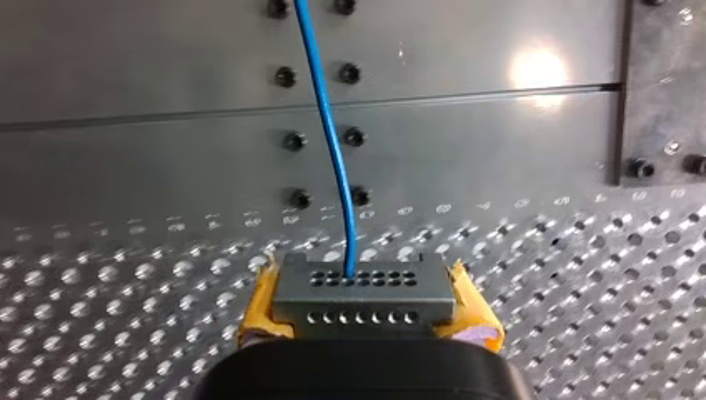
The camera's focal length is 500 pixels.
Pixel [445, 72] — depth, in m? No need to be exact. 0.24 m
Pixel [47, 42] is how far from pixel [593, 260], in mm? 291 mm
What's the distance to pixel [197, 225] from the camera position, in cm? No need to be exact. 26 cm
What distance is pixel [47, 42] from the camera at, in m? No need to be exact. 0.23 m
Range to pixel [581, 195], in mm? 258 mm
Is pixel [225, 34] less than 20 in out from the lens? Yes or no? yes
